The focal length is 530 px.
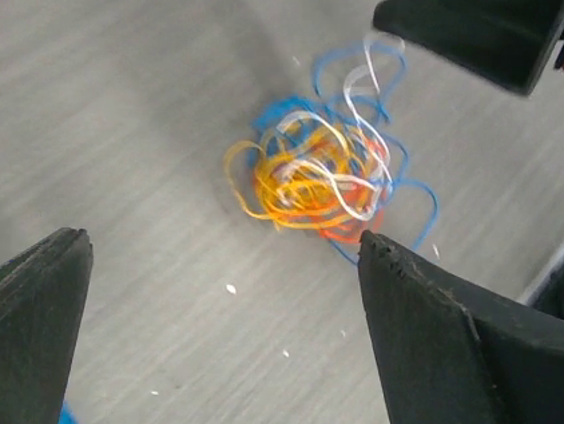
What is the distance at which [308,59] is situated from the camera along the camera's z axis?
0.392 metres

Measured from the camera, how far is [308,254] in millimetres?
384

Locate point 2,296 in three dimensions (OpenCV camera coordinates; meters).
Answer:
(-0.049, 0.015, 0.090)

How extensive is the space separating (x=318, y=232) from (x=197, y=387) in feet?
0.445

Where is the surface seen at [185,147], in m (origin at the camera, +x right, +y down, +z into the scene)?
(-0.064, -0.042, 0.340)

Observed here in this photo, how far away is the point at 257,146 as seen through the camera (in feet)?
1.200

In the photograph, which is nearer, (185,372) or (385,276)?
(385,276)

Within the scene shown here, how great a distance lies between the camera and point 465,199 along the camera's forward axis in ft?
1.533

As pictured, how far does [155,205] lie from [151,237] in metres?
0.020

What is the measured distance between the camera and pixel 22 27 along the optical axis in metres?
0.291

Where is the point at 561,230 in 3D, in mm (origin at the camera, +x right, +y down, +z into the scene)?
(269, 17, 530)

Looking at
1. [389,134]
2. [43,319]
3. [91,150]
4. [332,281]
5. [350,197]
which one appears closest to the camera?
[43,319]

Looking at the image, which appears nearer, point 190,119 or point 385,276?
point 385,276

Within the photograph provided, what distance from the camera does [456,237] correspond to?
1.507ft

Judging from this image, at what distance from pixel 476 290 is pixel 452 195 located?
37.5 cm

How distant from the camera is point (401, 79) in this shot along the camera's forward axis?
437 mm

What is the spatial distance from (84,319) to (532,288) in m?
0.397

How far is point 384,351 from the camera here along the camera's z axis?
12.7 cm

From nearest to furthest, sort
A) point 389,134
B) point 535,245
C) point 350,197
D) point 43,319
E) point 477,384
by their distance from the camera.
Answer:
point 477,384 < point 43,319 < point 350,197 < point 389,134 < point 535,245

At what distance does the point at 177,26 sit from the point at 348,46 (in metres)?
0.142

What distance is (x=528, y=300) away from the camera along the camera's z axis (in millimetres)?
499

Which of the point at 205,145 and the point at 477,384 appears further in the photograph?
the point at 205,145

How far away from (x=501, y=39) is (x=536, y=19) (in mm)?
15
